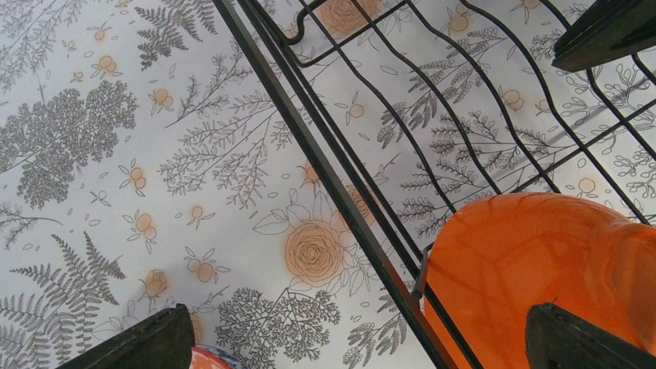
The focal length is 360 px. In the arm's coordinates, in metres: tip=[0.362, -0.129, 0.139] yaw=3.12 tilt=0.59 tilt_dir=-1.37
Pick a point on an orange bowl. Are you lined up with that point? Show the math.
Orange bowl: at (559, 271)
Going straight down, the gripper lands at: (388, 279)
Offset right in the picture ≈ 0.066 m
Offset up in the picture ≈ 0.011 m
Picture right, in the arm's axes = (cos(yaw), sin(yaw)) = (cos(3.12), sin(3.12)) = (-1.000, 0.022)
Picture up, in the arm's axes = (-sin(yaw), cos(yaw)) = (-0.022, -1.000)
Move = offset right * picture right + offset up * picture up = 0.066 * (-1.000, 0.022) + 0.011 * (-0.022, -1.000) = (-0.066, -0.010) m
Goal = tip + move = (0.362, -0.129) + (-0.066, -0.010) = (0.296, -0.139) m
Length of the move = sqrt((-0.066)^2 + (-0.010)^2) = 0.067 m
Lined up (within 0.02 m)? 0.067 >= 0.02, so no
